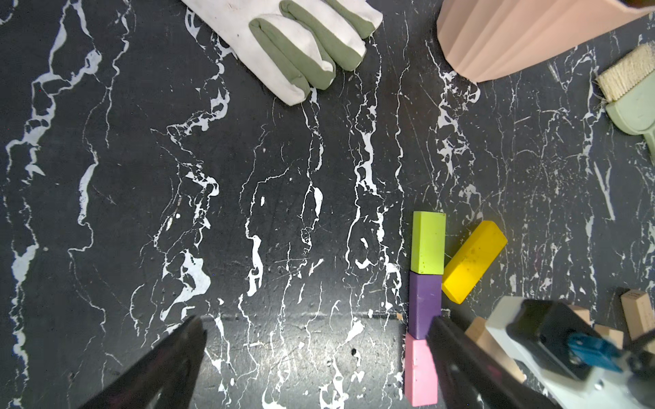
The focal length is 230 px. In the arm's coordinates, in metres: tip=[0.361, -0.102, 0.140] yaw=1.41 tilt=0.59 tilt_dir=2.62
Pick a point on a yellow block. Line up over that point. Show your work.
Yellow block: at (481, 249)
Going straight down, the gripper lands at: (290, 266)
Error right in the image ≈ 0.207 m
Error up in the image ≈ 0.012 m
Image right, in the arm's axes = (cos(yaw), sin(yaw)) = (cos(1.41), sin(1.41)) = (0.160, 0.987)
Image up, in the arm's axes = (-sin(yaw), cos(yaw)) = (-0.987, 0.160)
Move = error right × image right + error up × image up = 0.207 × (0.160, 0.987) + 0.012 × (-0.987, 0.160) = (0.021, 0.206) m
Goal = tip + move = (0.361, -0.102) + (0.021, 0.206) = (0.382, 0.104) m
Distance to move = √(0.021² + 0.206²) = 0.207 m
Lined up already (within 0.02 m)? 0.207 ≥ 0.02, so no
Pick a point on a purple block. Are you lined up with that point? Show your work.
Purple block: at (424, 283)
Going straight down, the gripper lands at: (290, 266)
Error right in the image ≈ 0.136 m
Error up in the image ≈ -0.019 m
Image right, in the arm's axes = (cos(yaw), sin(yaw)) = (cos(1.41), sin(1.41)) = (0.160, 0.987)
Image up, in the arm's axes = (-sin(yaw), cos(yaw)) = (-0.987, 0.160)
Move = error right × image right + error up × image up = 0.136 × (0.160, 0.987) + (-0.019) × (-0.987, 0.160) = (0.041, 0.131) m
Goal = tip + move = (0.361, -0.102) + (0.041, 0.131) = (0.402, 0.029) m
Distance to move = √(0.041² + 0.131²) = 0.137 m
Lined up (within 0.02 m)? 0.137 ≥ 0.02, so no
